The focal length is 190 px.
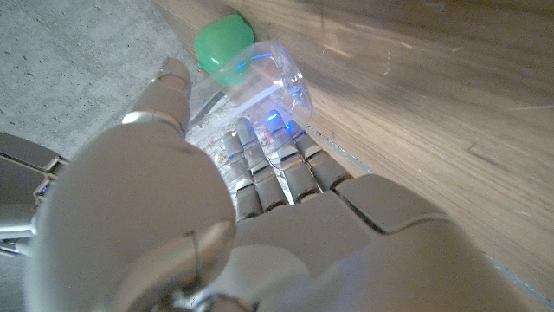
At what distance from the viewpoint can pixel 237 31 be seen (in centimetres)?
23.6

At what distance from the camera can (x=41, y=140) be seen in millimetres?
667

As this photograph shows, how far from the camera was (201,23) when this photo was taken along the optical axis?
1.289 feet

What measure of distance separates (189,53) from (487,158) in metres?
0.932

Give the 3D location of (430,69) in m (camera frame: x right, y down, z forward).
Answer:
(0.093, -0.049, 0.114)

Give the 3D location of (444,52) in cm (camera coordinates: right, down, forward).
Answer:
(9.1, -5.3, 10.3)

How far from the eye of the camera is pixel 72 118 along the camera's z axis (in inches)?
26.94

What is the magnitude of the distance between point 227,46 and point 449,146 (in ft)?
0.769

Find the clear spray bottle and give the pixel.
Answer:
(259,82)

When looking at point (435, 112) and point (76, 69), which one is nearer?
point (435, 112)

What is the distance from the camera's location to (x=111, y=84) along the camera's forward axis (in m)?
0.703

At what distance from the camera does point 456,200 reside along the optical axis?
178 mm

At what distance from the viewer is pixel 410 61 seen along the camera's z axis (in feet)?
0.393

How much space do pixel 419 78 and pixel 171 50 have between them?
0.879 m

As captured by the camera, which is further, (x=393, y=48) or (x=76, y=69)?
(x=76, y=69)

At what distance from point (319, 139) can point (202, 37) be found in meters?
0.224

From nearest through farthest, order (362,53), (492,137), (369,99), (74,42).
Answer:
(492,137) < (362,53) < (369,99) < (74,42)

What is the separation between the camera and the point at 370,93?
0.165m
